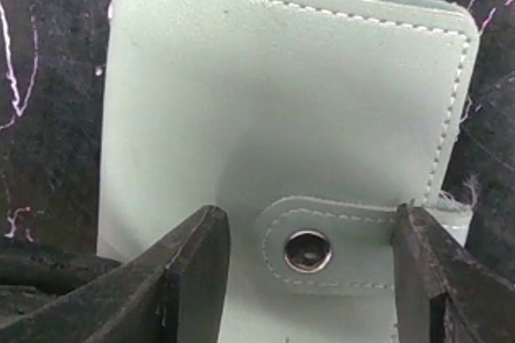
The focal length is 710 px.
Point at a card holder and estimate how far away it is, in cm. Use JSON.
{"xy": [292, 73], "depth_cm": 14.0}
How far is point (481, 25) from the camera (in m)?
0.144
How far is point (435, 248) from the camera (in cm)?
11.4
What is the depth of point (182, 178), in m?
0.154
